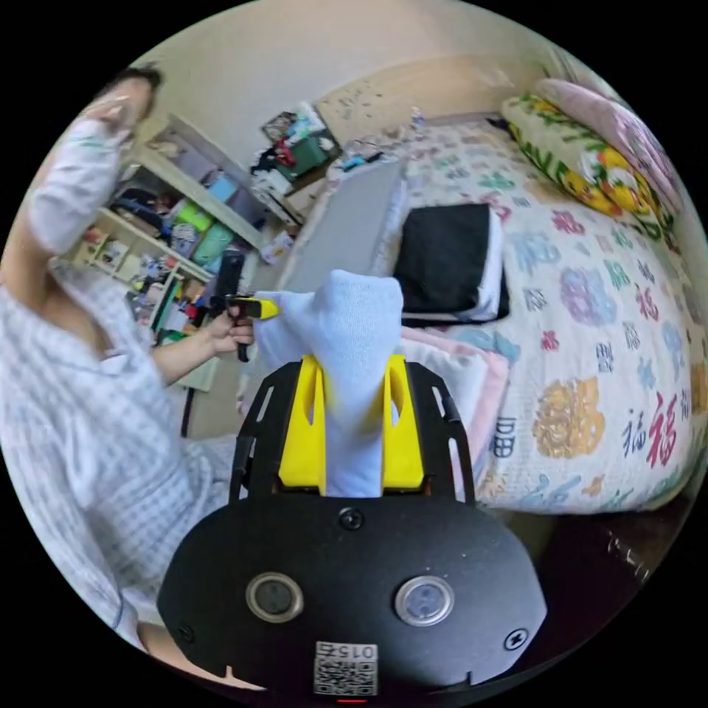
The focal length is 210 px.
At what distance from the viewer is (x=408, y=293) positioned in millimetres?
546

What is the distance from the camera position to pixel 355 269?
767mm
